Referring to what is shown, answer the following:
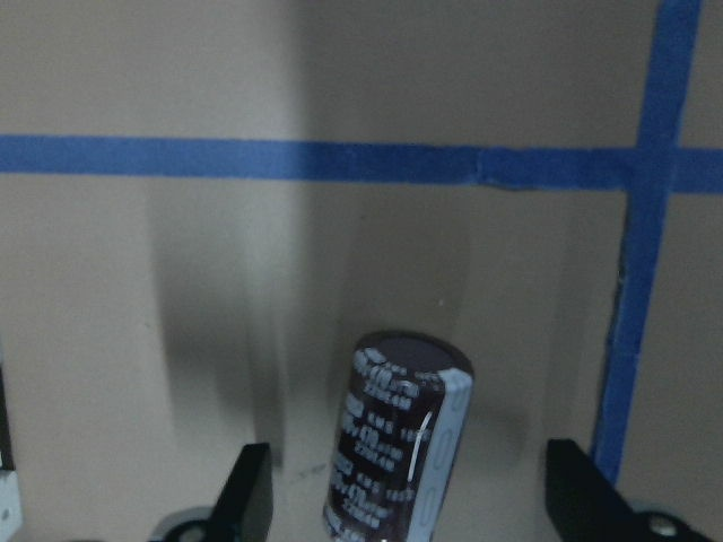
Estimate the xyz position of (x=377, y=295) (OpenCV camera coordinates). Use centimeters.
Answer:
(0.3, 0.7, 14.3)

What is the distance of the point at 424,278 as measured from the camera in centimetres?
14.1

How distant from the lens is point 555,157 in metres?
0.131

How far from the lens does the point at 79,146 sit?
0.136 m

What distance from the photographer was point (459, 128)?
13.0 cm

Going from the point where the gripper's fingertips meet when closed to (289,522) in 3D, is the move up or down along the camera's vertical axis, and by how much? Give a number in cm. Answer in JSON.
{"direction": "down", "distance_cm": 2.1}

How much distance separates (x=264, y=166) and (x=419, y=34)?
5.0cm

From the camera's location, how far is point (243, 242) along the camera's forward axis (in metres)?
0.141

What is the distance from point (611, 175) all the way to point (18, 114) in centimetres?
15.3

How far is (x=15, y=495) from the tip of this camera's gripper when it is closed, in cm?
12.3

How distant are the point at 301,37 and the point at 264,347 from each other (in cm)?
8.2

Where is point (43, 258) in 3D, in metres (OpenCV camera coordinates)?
(-0.090, -0.003, 0.145)

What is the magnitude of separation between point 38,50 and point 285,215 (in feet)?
0.241

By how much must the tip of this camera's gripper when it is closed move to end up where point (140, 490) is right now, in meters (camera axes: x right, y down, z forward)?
(-0.083, 0.011, 0.003)

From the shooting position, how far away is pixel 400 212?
0.136 m

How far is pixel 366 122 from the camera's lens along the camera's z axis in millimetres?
131

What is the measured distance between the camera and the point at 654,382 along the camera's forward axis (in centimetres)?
14.5

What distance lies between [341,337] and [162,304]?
0.168 ft

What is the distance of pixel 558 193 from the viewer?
0.436 ft

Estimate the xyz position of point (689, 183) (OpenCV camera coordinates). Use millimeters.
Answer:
(81, -22, 131)

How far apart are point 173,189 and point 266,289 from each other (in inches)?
1.42

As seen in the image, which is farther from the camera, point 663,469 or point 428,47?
point 663,469

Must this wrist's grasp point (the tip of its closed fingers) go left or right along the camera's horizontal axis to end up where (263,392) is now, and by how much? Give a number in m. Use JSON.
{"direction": "left", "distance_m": 0.042}
